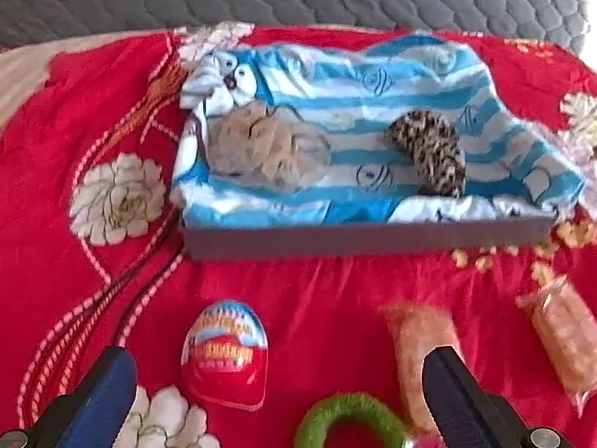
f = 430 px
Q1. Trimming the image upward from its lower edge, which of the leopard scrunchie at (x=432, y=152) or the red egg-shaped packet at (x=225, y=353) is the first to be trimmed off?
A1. the red egg-shaped packet

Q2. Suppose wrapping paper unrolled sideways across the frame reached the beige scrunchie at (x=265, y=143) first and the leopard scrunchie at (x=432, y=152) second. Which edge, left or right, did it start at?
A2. left

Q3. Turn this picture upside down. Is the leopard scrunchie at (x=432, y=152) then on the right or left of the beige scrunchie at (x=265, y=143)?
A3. left

